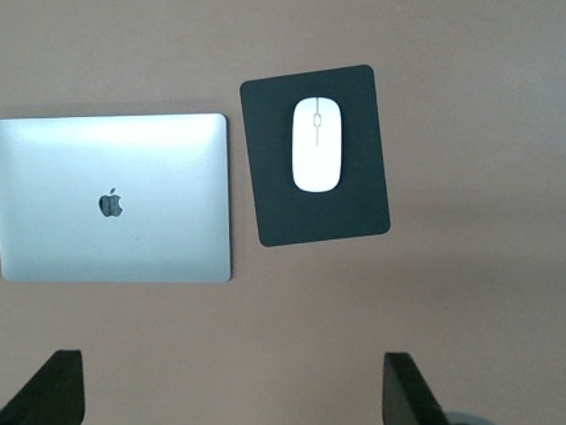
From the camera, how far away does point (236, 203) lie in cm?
64.2

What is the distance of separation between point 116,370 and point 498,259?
0.512m

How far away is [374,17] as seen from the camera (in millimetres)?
603

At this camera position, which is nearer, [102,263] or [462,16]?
[462,16]

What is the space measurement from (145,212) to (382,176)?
299 mm

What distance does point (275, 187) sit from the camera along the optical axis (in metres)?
0.637

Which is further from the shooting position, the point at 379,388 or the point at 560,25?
the point at 379,388

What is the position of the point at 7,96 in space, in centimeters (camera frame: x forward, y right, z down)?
(63.0, -35.3, -14.8)

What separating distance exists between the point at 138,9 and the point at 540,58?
488mm

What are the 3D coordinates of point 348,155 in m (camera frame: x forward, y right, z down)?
(0.628, 0.079, -0.070)

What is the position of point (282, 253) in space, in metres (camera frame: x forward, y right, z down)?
(0.650, -0.001, 0.051)

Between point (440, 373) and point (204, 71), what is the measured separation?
19.02 inches

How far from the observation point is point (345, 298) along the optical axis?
2.153 ft

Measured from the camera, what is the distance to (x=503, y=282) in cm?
64.7

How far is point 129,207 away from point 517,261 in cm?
48.9

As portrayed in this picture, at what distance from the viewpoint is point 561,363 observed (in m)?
0.660

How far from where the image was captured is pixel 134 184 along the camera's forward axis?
63.4 centimetres

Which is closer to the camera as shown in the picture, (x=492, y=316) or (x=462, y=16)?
(x=462, y=16)

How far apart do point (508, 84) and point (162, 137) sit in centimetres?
42.4

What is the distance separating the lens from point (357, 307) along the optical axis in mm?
657

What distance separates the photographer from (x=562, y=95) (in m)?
0.611
